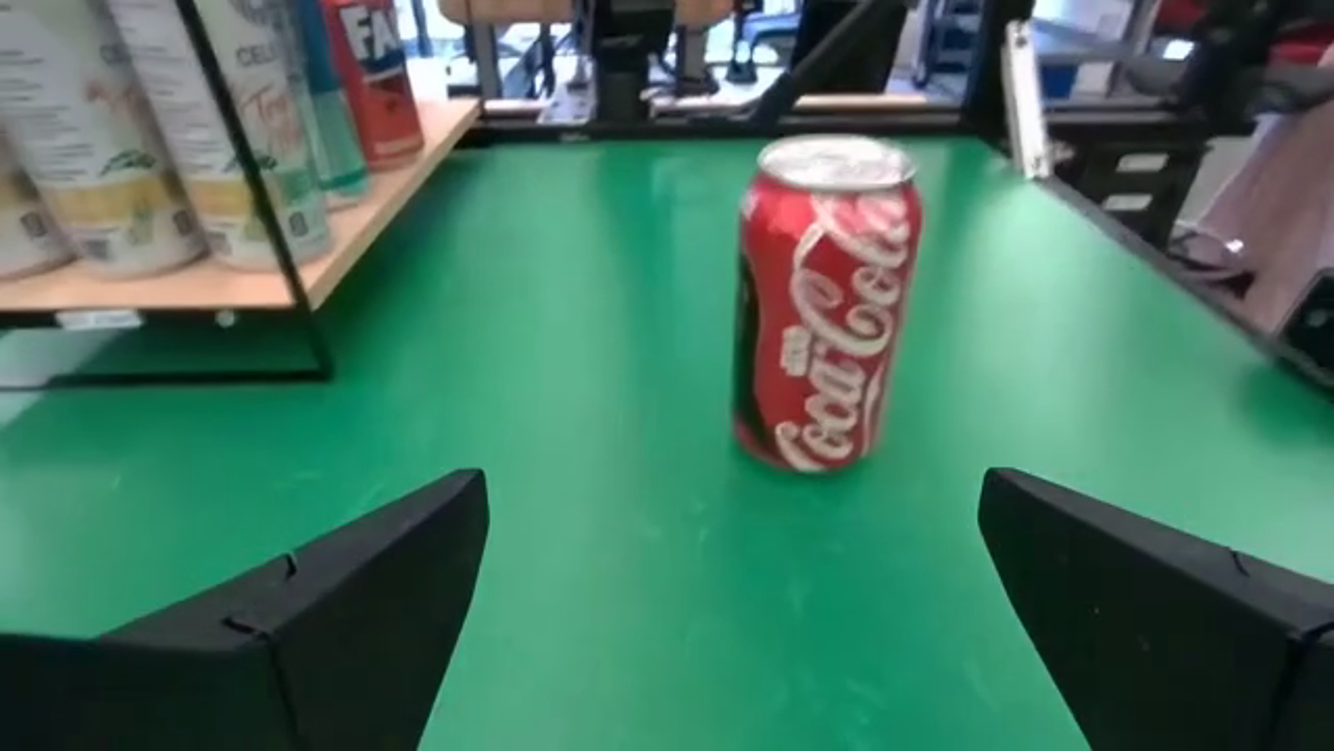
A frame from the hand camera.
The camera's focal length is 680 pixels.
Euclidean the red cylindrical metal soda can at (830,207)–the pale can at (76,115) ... 13 inches
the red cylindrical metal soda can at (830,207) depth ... 9 inches
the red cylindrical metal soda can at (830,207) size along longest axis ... 5 inches
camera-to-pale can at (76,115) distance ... 11 inches
